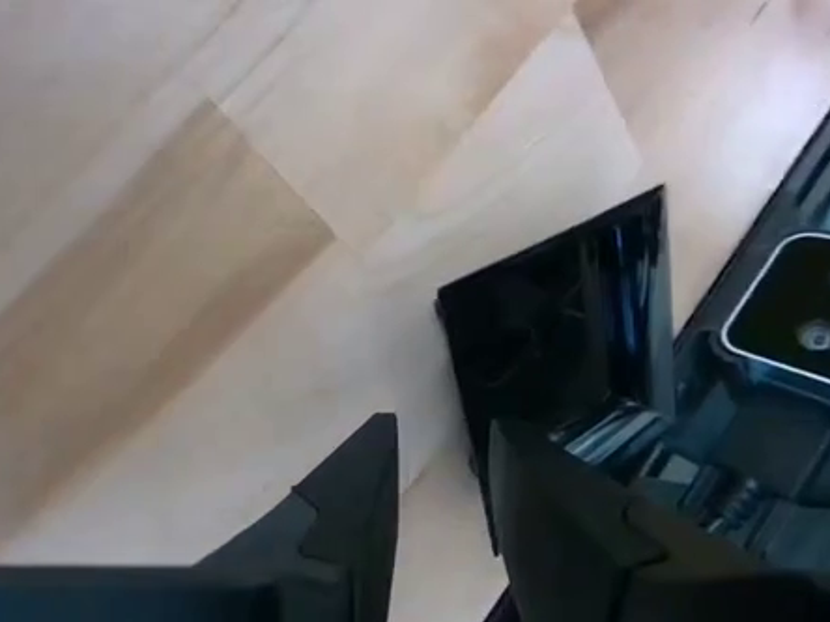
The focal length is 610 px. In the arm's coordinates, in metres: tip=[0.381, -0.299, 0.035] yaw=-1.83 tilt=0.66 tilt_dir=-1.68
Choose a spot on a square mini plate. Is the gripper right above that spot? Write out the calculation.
Square mini plate: pixel (563, 337)
Where the gripper would land: (387, 412)
Error right in the picture ≈ 0.041 m
Error up in the picture ≈ 0.012 m
Picture right, in the arm's axes = (cos(yaw), sin(yaw)) = (cos(-1.83), sin(-1.83)) = (-0.256, -0.967)
Picture up, in the arm's axes = (-sin(yaw), cos(yaw)) = (0.967, -0.256)
Move = error right × picture right + error up × picture up = 0.041 × (-0.256, -0.967) + 0.012 × (0.967, -0.256) = (0.001, -0.043) m
New position = tip + move = (0.381, -0.299) + (0.001, -0.043) = (0.382, -0.342) m
Length of the move = √(0.001² + (-0.043)²) = 0.043 m
Lined up (within 0.02 m)? 0.043 ≥ 0.02, so no
